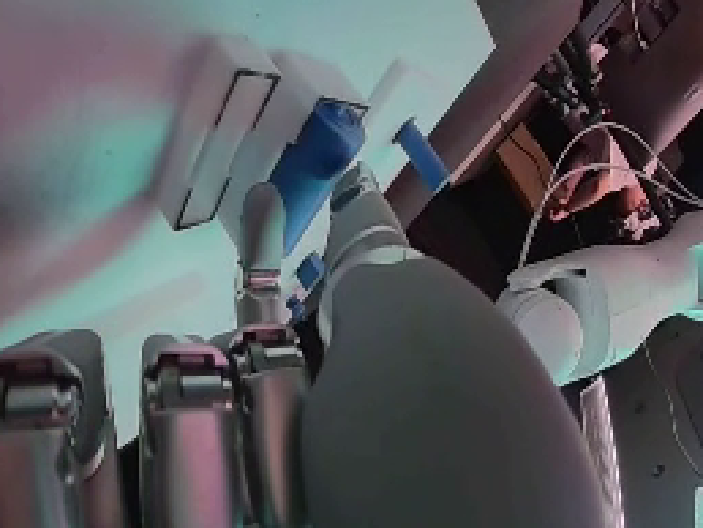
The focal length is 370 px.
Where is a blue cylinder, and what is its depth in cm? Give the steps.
Location: (333, 134)
Edges: (283, 153), (331, 185)
Size in pixels = sqrt((331 - 283)^2 + (185 - 153)^2) = 58 px
Physical size ≈ 2.0 cm
Depth = focal length * physical size / size in pixels = 370 * 2.0 / 58 = 12.8 cm
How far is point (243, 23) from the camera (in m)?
0.094
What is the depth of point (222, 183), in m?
0.125
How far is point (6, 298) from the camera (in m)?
0.091
